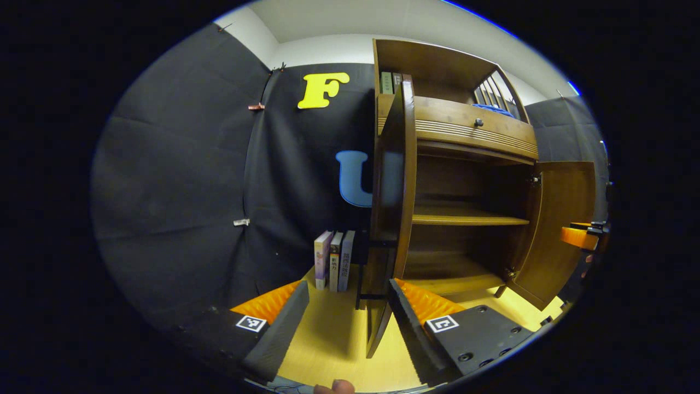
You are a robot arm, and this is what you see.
the point at [280, 84] depth (from camera) (centimetres) ... 85
the point at [421, 98] camera depth (centimetres) ... 39
camera-to-point at [330, 213] distance (centimetres) ... 92
the point at [361, 179] distance from viewpoint (centimetres) ... 88
farther object (the point at [318, 162] | the point at [484, 222]) ... point at [318, 162]
